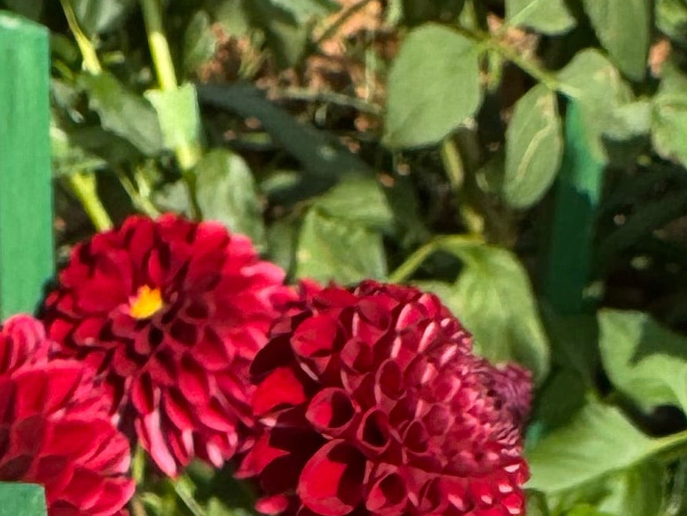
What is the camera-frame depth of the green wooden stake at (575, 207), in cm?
96.0
